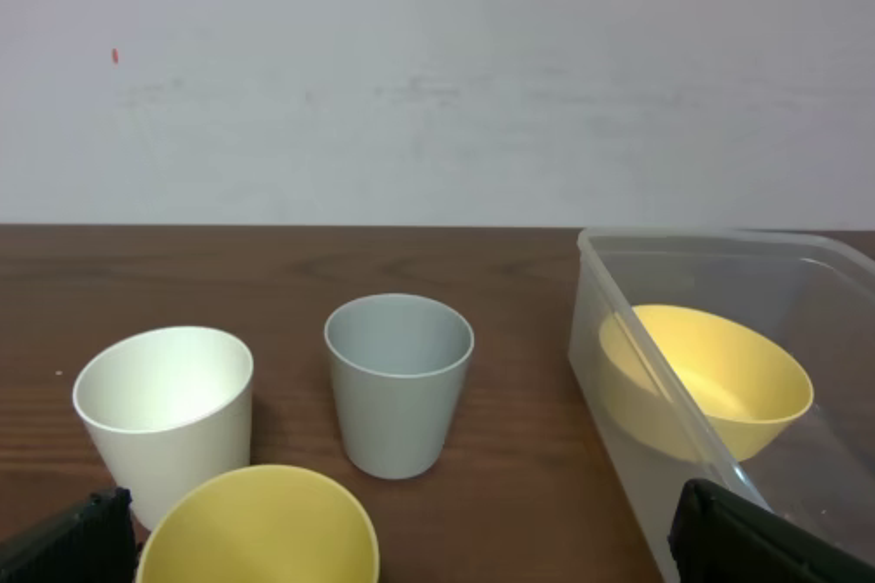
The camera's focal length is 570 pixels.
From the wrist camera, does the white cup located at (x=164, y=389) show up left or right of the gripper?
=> left
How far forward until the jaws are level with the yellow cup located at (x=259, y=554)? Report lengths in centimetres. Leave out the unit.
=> 9.0
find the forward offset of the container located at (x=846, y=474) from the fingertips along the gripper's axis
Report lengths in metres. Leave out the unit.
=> 0.184
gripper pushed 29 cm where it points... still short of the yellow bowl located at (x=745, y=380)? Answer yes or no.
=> No.
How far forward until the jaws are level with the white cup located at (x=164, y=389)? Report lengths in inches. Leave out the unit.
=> 6.9
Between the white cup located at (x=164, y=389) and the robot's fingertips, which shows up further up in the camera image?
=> The white cup located at (x=164, y=389).
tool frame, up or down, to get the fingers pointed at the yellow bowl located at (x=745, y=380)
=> down
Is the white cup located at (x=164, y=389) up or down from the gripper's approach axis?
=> down
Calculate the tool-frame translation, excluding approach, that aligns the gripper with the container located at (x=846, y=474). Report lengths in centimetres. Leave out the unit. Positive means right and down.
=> 26.8, 15.8
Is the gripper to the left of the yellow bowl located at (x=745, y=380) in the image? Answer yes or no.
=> Yes.
